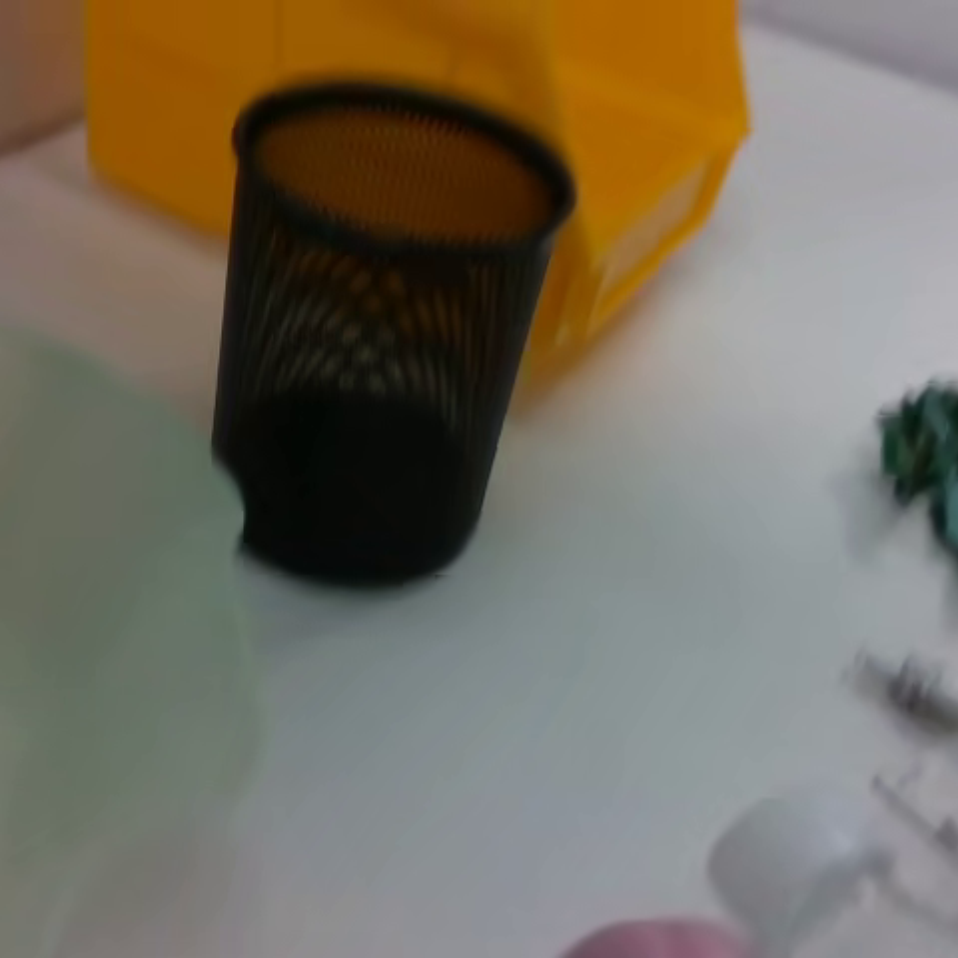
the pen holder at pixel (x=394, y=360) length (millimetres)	131
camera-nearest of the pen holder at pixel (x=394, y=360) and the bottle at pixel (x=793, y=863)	bottle
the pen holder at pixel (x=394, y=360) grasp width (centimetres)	7.5
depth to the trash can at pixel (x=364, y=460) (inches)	12.0
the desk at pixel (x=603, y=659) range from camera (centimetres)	32.4
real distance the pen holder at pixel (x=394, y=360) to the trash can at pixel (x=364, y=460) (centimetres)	3.0
